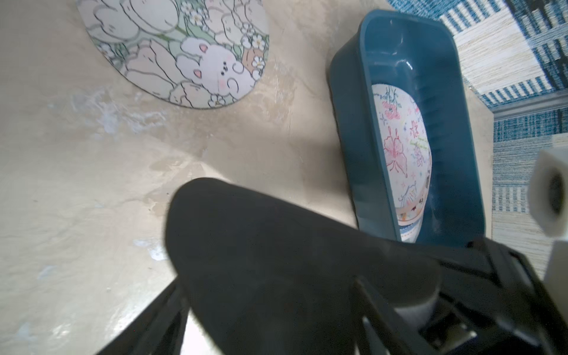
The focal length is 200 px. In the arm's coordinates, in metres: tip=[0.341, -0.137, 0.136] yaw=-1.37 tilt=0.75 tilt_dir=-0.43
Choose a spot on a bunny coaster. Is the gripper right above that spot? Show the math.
Bunny coaster: at (185, 52)
Spot straight below the gripper: (218, 239)
Error right in the picture ≈ -0.038 m
Error up in the picture ≈ 0.168 m
Picture right, in the arm's axes = (cos(yaw), sin(yaw)) = (cos(-1.37), sin(-1.37)) = (0.199, -0.980)
Picture up, in the arm's axes = (-sin(yaw), cos(yaw)) = (0.980, 0.199)
Move = error right · picture right + error up · picture up = -0.038 · (0.199, -0.980) + 0.168 · (0.980, 0.199) = (0.157, 0.071) m
Target = tip + move = (0.341, -0.137) + (0.157, 0.071) = (0.498, -0.066) m
Length of the move = √(0.157² + 0.071²) = 0.172 m
Lined up (within 0.02 m)? 0.172 ≥ 0.02, so no
